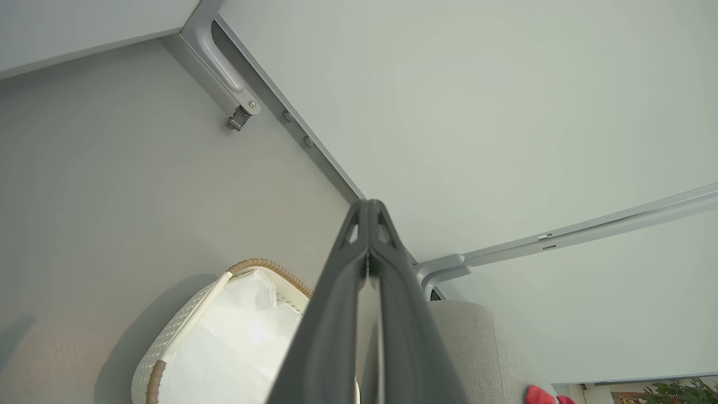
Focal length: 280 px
- pixel (357, 36) range from camera: 566 mm
- camera depth of pixel (236, 89): 573 mm
- range pixel (236, 89) to pixel (155, 374): 510 mm
- sensor-to-pixel (155, 374) distance: 258 mm
- pixel (592, 26) depth value: 463 mm
- 3D dist pixel (662, 261) to pixel (639, 334): 399 mm
- depth offset pixel (662, 261) relative to pixel (106, 362): 391 mm
- pixel (639, 334) z-depth: 916 mm
